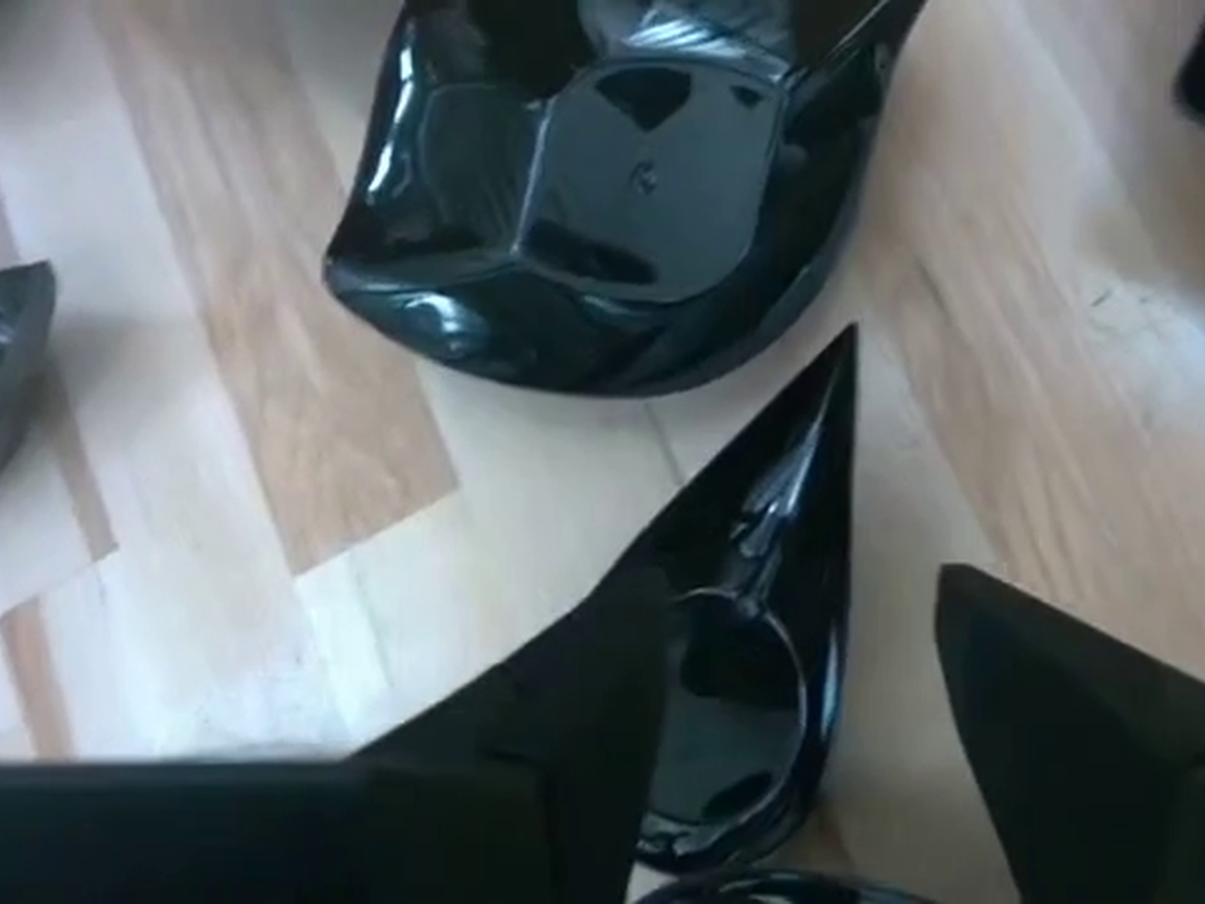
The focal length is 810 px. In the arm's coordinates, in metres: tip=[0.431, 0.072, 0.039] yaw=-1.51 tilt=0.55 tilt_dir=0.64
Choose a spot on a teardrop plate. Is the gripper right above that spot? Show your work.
Teardrop plate: pixel (764, 629)
Spot straight below the gripper: (824, 587)
Offset right in the image ≈ -0.008 m
Offset up in the image ≈ -0.006 m
Image right, in the arm's axes = (cos(yaw), sin(yaw)) = (cos(-1.51), sin(-1.51)) = (0.061, -0.998)
Image up, in the arm's axes = (-sin(yaw), cos(yaw)) = (0.998, 0.061)
Move = offset right × image right + offset up × image up = -0.008 × (0.061, -0.998) + (-0.006) × (0.998, 0.061) = (-0.006, 0.008) m
Target = tip + move = (0.431, 0.072) + (-0.006, 0.008) = (0.425, 0.080) m
Distance to move = √((-0.006)² + 0.008²) = 0.010 m
Lined up (within 0.02 m)? 0.010 < 0.02, so yes
